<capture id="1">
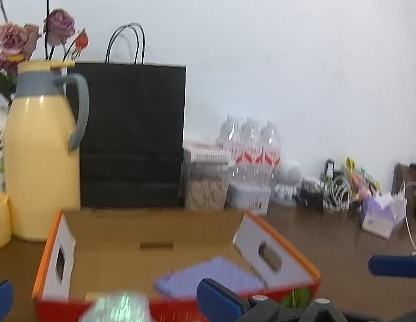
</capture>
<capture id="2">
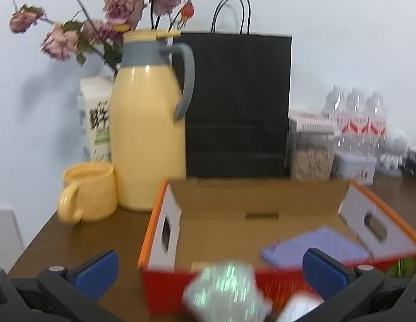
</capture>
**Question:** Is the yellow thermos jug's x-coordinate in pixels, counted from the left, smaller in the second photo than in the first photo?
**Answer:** no

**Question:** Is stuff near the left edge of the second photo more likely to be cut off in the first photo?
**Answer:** yes

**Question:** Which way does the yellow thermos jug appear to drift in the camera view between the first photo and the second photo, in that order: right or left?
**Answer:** right

